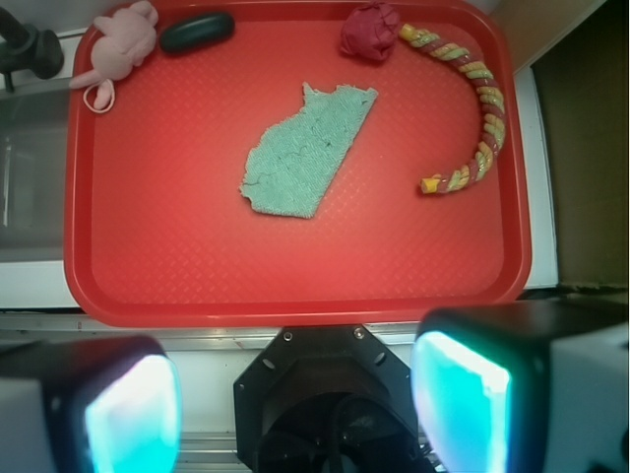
From where the picture was taken, the red tray at [296, 286] is about 29 cm away.
The plastic pickle at [197, 32] has a depth from the camera of 29 cm.
The z-distance from the camera to the red knotted ball at [368, 32] is 27 cm.
Along the camera's viewing axis, the green cloth at [304, 158] is 29 cm out.
The surface at [336, 350] lies at roughly 27 cm from the camera.
